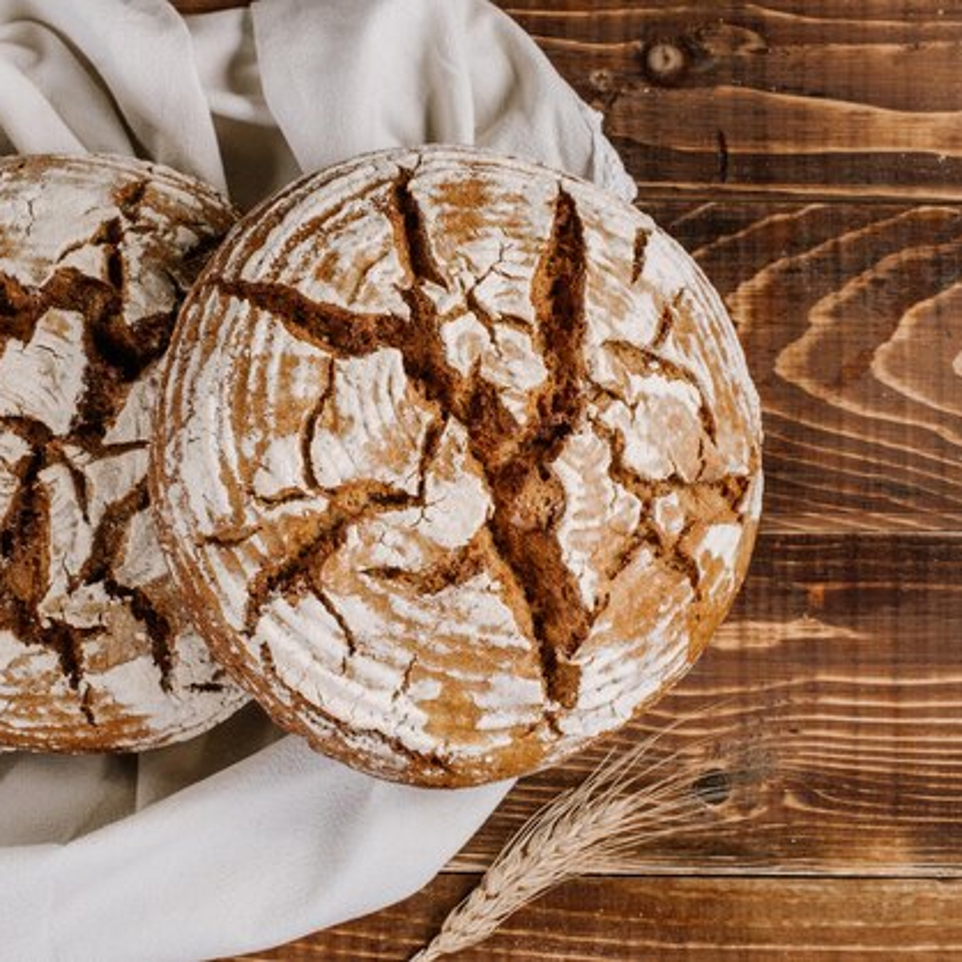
point (698, 86) to the crusty sourdough loaf at (456, 461) straight line = 320 mm
distance from camera to the crusty sourdough loaf at (456, 461) = 747 mm
how much farther point (882, 150) is than point (8, 604) = 194 mm
point (346, 461) depth (from camera) = 744 mm
direct distance point (346, 461)–point (8, 604) = 154 mm
